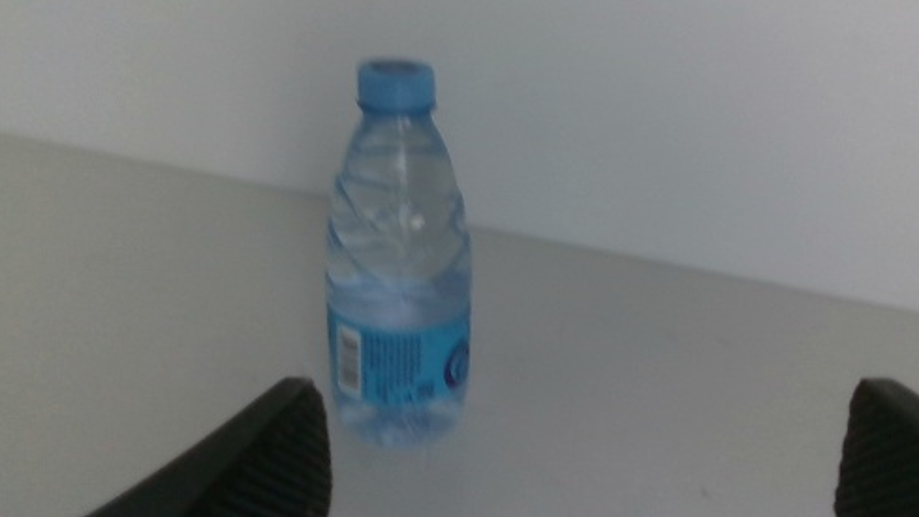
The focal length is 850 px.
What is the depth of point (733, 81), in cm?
53.1
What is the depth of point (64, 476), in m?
0.348
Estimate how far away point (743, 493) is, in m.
0.374
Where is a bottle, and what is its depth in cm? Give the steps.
Position in the image: (397, 277)
Edges: (398, 61), (398, 446)
Size in pixels = 446 − 61 = 385 px
Actual size ≈ 17.1 cm
Depth = focal length × actual size ÷ size in pixels = 850 × 17.1 ÷ 385 = 37.8 cm
